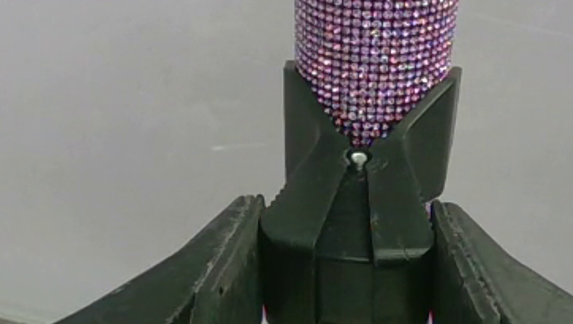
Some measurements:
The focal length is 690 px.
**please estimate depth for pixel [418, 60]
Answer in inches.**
Approximately 6.0 inches.

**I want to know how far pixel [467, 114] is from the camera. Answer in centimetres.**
Depth: 34.7 centimetres.

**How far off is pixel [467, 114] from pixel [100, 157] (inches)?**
The distance is about 8.2 inches.

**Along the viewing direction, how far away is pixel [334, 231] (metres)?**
Pixel [334, 231] sits about 0.128 metres away.

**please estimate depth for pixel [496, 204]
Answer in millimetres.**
Approximately 373 millimetres.

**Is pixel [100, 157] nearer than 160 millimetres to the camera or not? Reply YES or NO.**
NO

